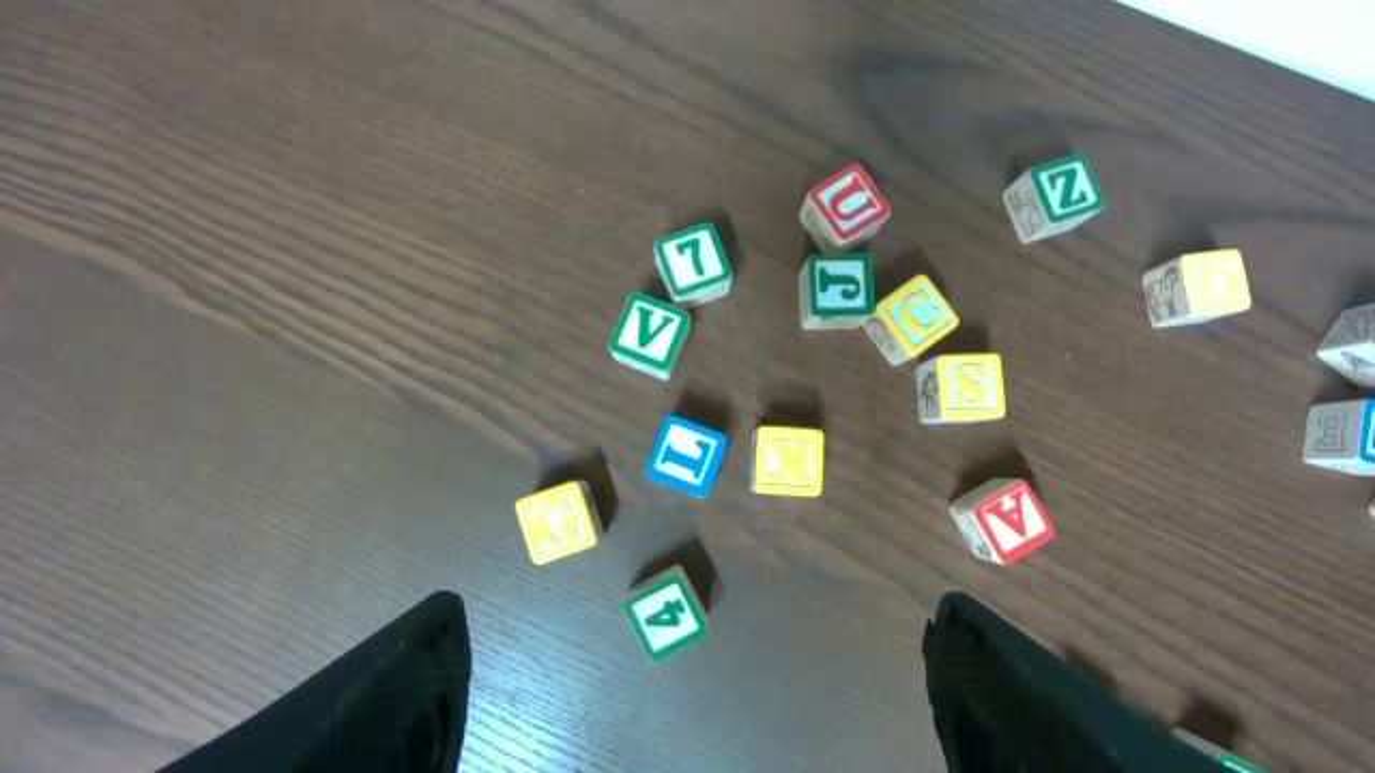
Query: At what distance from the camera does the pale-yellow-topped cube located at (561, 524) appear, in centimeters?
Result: 31.1 centimeters
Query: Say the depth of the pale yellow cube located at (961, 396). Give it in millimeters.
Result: 321 millimeters
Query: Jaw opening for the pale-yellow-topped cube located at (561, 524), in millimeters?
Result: 33 millimeters
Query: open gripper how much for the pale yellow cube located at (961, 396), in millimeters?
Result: 37 millimeters
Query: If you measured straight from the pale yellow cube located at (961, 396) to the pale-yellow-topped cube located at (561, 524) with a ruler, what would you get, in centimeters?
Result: 19.1 centimeters
